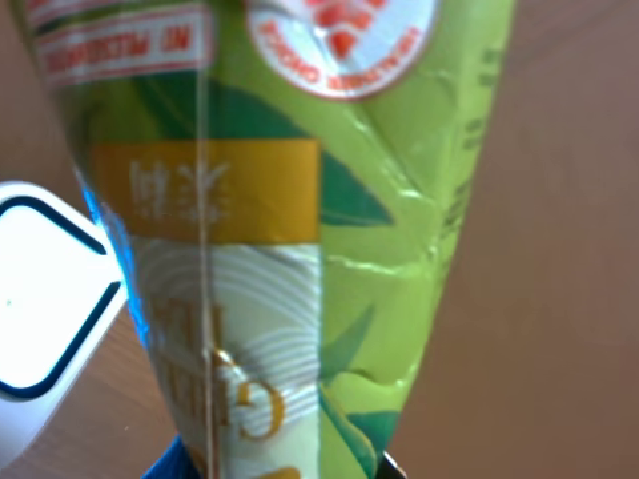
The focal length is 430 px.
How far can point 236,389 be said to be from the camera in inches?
2.43

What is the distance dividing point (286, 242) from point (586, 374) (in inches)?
14.81

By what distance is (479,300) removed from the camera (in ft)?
1.048

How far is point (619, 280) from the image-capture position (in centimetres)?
29.5

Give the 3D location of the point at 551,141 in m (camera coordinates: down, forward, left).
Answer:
(-0.052, 0.244, -0.124)

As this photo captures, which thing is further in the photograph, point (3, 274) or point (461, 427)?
point (461, 427)

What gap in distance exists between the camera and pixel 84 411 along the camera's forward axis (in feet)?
0.847

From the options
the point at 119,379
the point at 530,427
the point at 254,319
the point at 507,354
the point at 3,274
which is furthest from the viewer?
the point at 530,427

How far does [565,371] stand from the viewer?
355 millimetres

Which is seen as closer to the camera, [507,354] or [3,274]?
[3,274]

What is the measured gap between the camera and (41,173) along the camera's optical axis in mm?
287

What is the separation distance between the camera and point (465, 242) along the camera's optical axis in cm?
29.0

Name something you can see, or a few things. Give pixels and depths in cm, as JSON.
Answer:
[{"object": "green packet", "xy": [250, 266], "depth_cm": 6.0}]

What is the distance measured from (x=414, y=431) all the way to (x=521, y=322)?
17.4cm

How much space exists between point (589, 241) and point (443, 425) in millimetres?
230

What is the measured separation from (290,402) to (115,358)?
273 mm

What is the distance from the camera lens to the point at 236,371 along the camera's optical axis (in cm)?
6.2

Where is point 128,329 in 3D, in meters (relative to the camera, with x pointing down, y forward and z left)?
(0.067, 0.308, 0.142)
